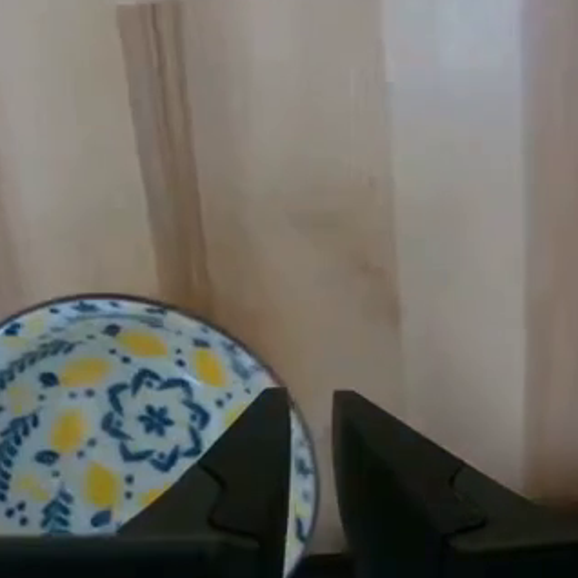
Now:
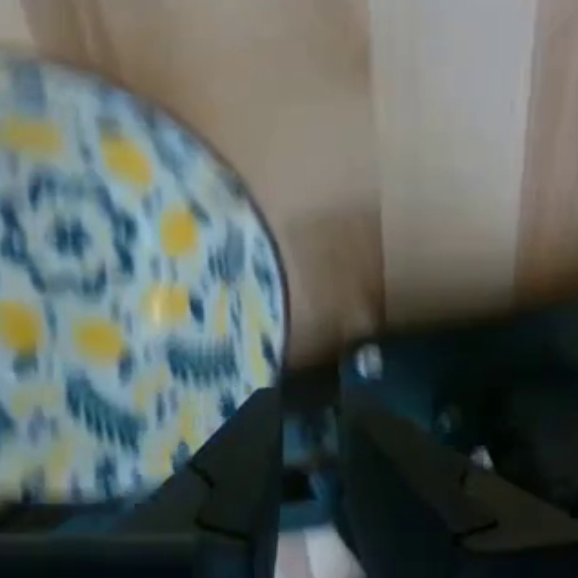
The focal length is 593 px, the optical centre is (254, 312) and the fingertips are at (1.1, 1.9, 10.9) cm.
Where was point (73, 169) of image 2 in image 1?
[169, 373]
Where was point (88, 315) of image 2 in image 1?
[158, 483]
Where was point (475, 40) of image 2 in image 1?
[480, 304]
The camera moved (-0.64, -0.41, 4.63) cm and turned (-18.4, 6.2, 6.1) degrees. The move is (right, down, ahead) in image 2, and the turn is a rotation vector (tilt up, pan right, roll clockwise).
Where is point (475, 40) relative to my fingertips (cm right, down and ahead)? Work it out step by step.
Match in image 1: (480, 304)
Lens distortion: small
Without the rotation = (480, 304) rotated by (18.4, -6.2, -6.1) degrees = (408, 88)
Parallax in x = 408 - 475 = -67 px
Pixels from centre = 408 - 254 = 154 px
Depth = (focal length * move right - pixels from centre * move ahead) / parallax = (593 * (-0.64) - 154 * 4.63) / (-67) = (-379.52 - 713.02) / (-67) = -1092.54 / (-67) = 16.3 cm
Right of the camera = (x - centre x) * depth / focal length = (475 - 254) * 16.3 / 593 = 6.1 cm
Down from the camera = (y - centre y) * depth / focal length = (40 - 312) * 16.3 / 593 = -7.5 cm
From the fingertips = (right, down, depth) - fingertips = (6.1, -7.5, 16.3) - (1.1, 1.9, 10.9) = (5.0, -9.4, 5.4) cm
Is that point where the fingertips would close? no
